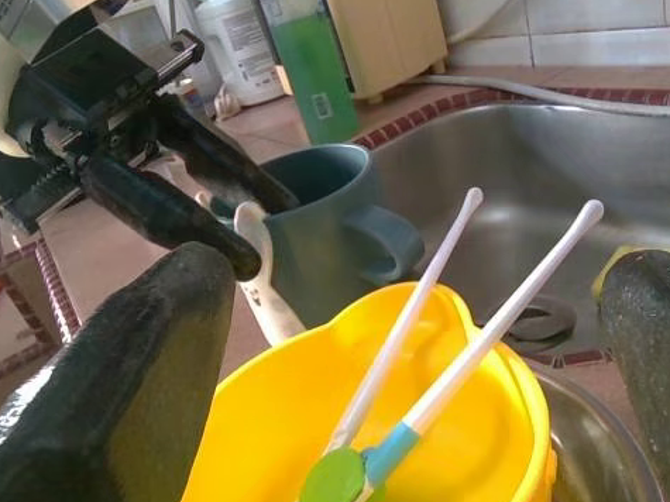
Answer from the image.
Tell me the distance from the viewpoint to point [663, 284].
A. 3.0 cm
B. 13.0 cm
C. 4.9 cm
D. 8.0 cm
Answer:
D
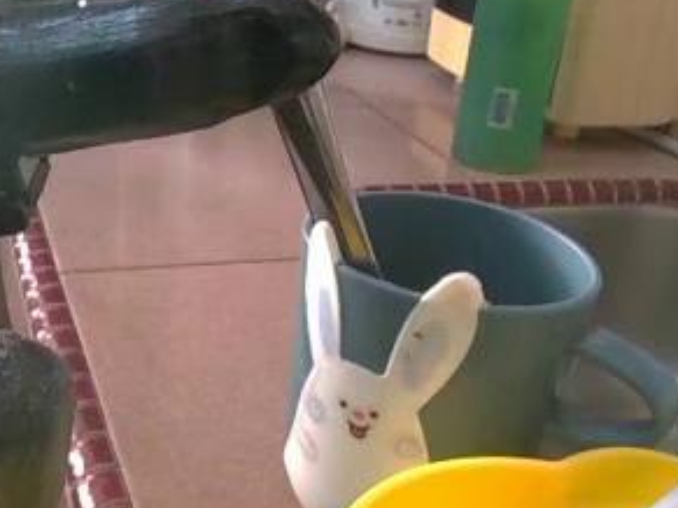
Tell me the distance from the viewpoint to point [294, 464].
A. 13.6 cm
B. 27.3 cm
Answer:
B
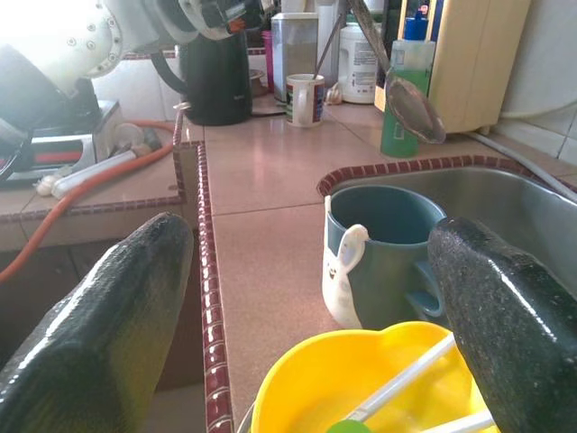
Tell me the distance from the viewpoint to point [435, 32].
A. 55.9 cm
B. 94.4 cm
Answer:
A
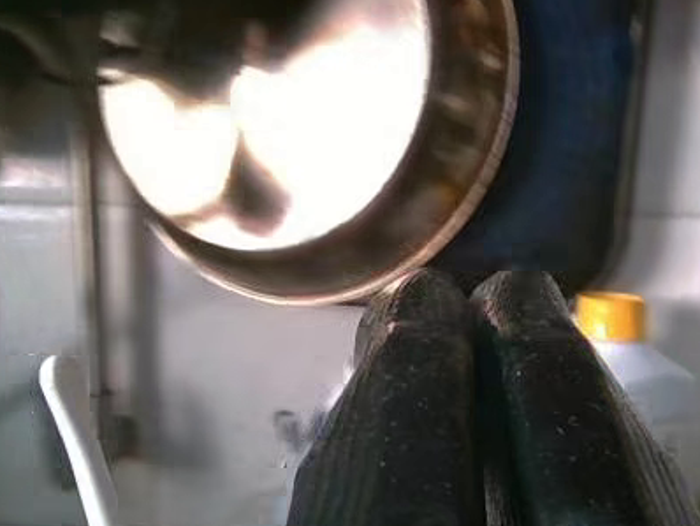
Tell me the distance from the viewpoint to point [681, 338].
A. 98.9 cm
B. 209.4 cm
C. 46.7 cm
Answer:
C
